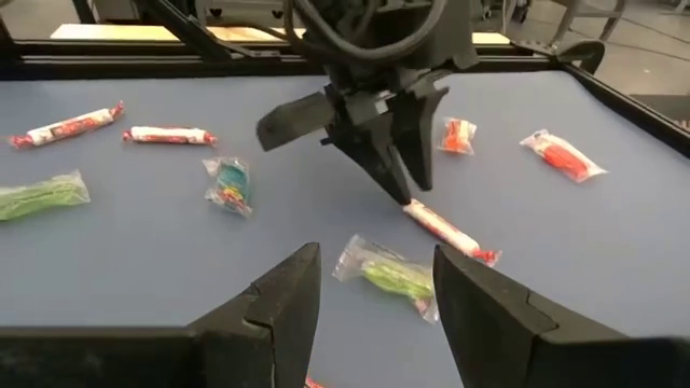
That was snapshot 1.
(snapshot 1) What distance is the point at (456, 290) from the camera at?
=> Approximately 8.7 cm
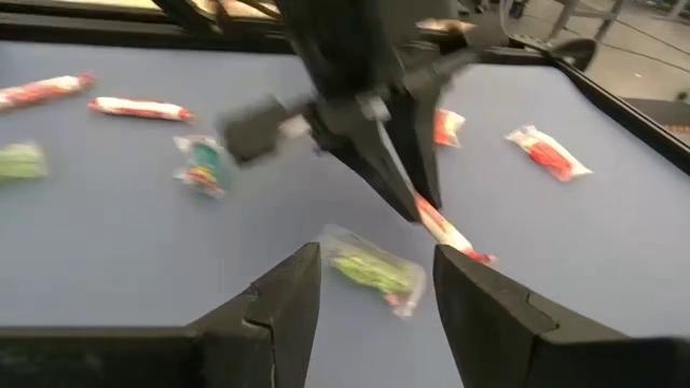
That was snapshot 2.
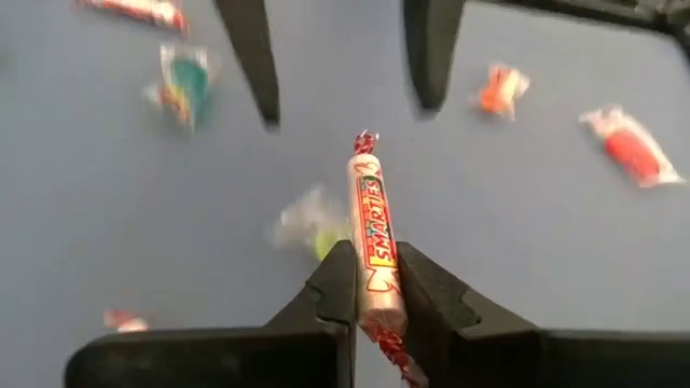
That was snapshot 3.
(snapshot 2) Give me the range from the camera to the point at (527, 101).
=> Approximately 43.4 cm
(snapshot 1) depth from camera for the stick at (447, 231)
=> Approximately 25.6 cm
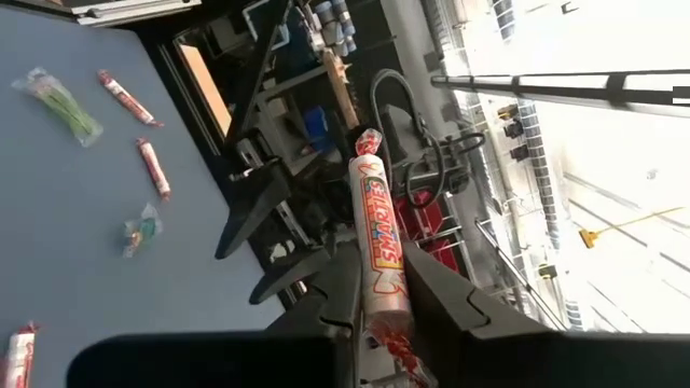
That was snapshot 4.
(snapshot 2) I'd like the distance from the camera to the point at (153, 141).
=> Approximately 27.4 cm
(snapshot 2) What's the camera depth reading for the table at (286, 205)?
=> Approximately 25.0 cm
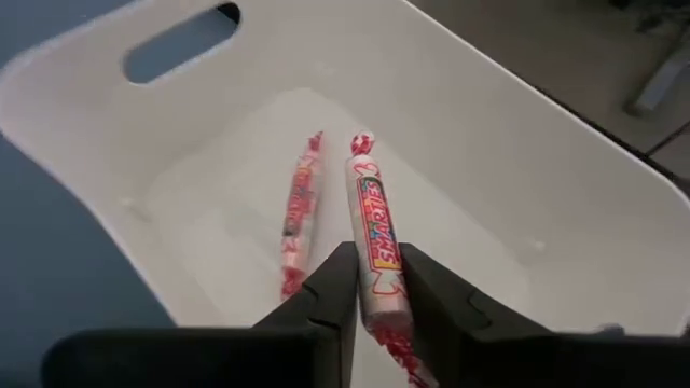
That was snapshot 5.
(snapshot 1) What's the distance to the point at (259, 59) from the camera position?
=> Approximately 42.1 cm
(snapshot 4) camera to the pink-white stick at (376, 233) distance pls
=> Approximately 9.9 cm
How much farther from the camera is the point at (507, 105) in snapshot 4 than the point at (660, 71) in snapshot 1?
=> 129.0 cm
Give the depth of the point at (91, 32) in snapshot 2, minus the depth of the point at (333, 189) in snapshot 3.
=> 16.7 cm
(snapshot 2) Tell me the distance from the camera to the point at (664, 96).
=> Approximately 281.5 cm
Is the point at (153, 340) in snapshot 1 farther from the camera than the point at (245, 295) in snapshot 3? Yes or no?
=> No
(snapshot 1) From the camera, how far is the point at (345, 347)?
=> Approximately 19.3 cm
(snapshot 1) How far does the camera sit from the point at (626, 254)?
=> Approximately 26.8 cm
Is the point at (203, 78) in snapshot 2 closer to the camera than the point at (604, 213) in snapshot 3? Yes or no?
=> No
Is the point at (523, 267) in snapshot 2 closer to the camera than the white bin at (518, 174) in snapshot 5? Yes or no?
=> No
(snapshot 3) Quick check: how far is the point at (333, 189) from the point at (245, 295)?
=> Approximately 7.3 cm
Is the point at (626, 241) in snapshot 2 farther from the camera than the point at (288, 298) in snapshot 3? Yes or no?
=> Yes
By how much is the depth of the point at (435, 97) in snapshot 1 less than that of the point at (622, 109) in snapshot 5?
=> 109.3 cm
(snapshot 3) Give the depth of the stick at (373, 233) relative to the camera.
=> Approximately 9.9 cm
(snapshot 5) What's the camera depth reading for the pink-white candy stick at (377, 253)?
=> Approximately 9.4 cm
